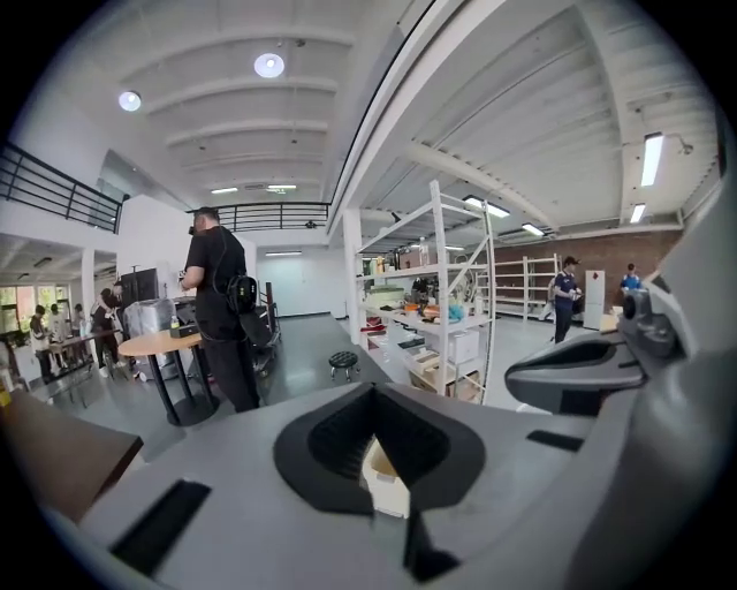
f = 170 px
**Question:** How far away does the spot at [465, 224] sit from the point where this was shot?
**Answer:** 1398mm

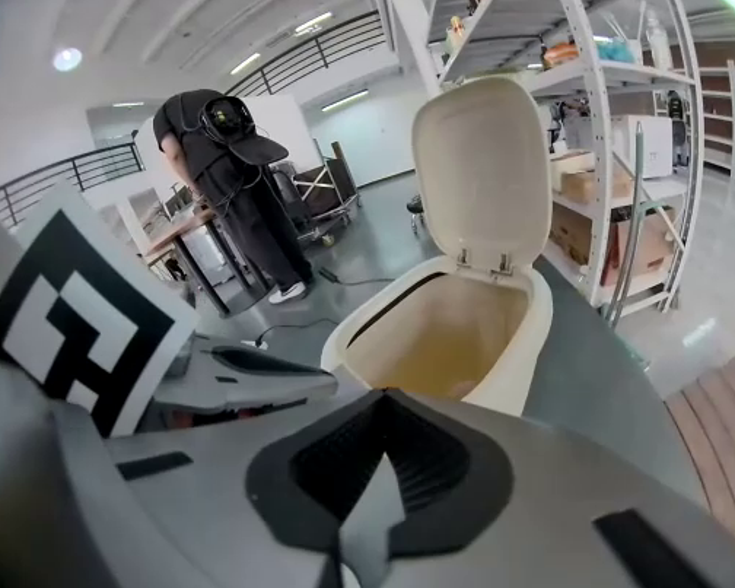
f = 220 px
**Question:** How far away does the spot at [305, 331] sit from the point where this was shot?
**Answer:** 1064mm

